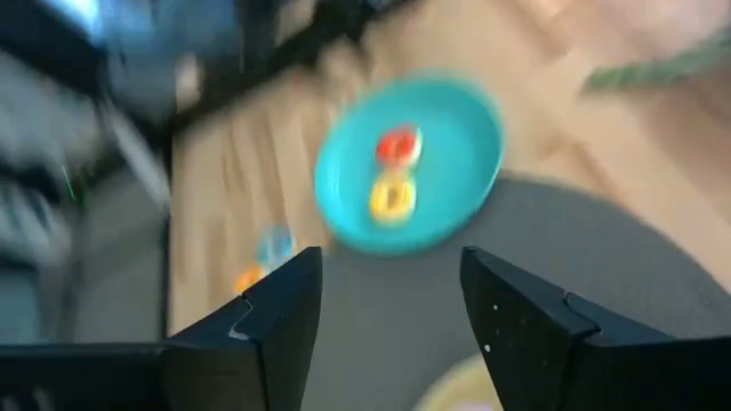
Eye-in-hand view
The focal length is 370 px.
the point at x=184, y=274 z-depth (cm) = 46.6
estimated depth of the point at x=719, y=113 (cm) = 28.7
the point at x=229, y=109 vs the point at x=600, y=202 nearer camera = point at x=600, y=202
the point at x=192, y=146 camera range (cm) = 56.6
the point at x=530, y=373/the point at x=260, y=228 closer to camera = point at x=530, y=373
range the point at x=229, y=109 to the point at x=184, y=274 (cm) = 25.3
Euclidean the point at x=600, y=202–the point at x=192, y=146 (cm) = 53.3
